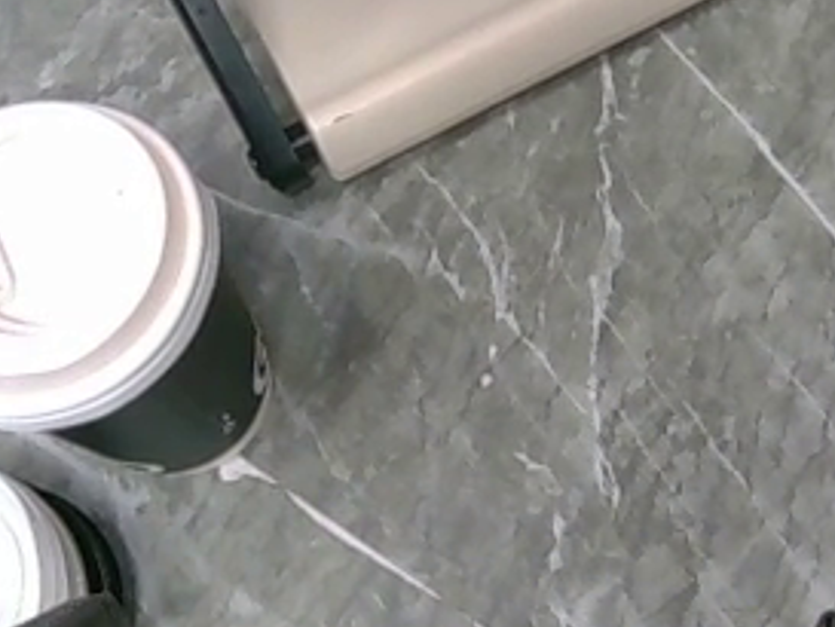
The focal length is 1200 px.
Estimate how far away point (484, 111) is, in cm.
42.9
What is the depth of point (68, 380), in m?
0.298
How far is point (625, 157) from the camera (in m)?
0.418
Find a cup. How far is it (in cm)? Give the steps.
Pixel: (56, 298)
Edges: (36, 433), (120, 113)
Size in pixels = √((120 − 36)² + (433 − 113)²) = 331 px
Actual size ≈ 8.5 cm
Distance from the camera = focal length × actual size / size in pixels = 1200 × 8.5 / 331 = 30.8 cm
